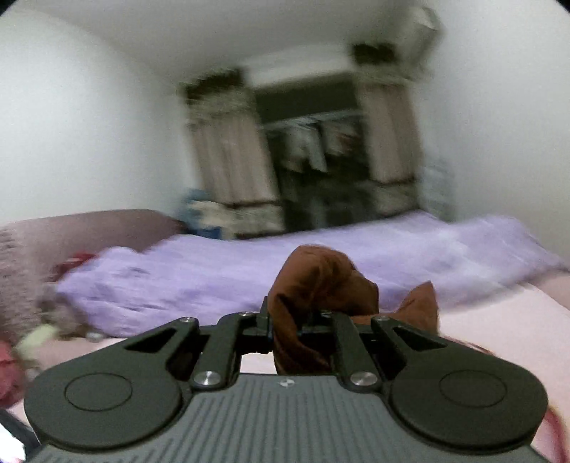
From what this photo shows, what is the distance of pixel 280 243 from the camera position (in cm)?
177.1

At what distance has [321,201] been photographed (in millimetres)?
3370

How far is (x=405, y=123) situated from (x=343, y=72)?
874 millimetres

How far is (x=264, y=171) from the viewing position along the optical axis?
258.5 cm

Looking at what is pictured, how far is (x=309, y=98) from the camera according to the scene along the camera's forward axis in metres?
2.915

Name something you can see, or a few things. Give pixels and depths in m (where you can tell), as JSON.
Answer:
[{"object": "brown garment", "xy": [321, 274]}, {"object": "open wardrobe", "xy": [321, 171], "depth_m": 3.187}]

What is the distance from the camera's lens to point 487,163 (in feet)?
4.827

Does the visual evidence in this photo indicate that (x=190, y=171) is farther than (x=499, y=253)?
Yes

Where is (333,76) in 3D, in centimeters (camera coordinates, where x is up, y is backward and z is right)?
(177.9, -253.0, 51.8)

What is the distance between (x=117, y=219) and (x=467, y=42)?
2796 millimetres

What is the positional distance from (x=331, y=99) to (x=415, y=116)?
1.059 m

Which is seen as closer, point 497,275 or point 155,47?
point 497,275

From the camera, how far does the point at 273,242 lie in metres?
1.876

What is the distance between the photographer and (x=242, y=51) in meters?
2.314

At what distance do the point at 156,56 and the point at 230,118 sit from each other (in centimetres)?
110.1

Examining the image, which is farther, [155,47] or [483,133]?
[155,47]

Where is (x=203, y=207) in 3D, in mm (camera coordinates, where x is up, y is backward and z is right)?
(297, -2605, -846)

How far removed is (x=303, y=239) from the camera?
5.932 feet
